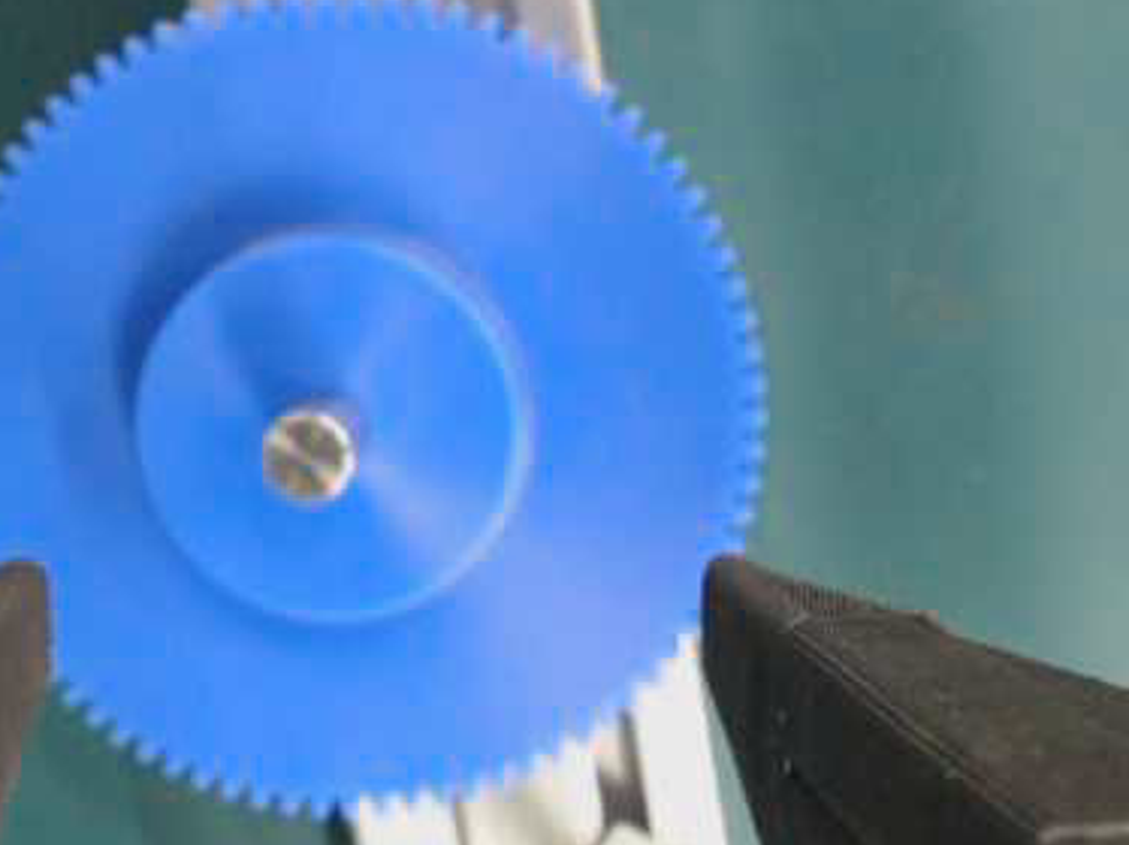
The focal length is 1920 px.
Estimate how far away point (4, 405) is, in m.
0.291
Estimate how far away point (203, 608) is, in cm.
29.2
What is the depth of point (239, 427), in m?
0.276
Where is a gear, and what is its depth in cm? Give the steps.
Position in the image: (351, 375)
Edges: (105, 57), (589, 728)
Apparent span = sqrt((589 - 105)^2 + (728 - 57)^2) = 827 px
Actual span: about 12.2 cm
Distance = focal length * actual span / apparent span = 1920 * 12.2 / 827 = 28.3 cm
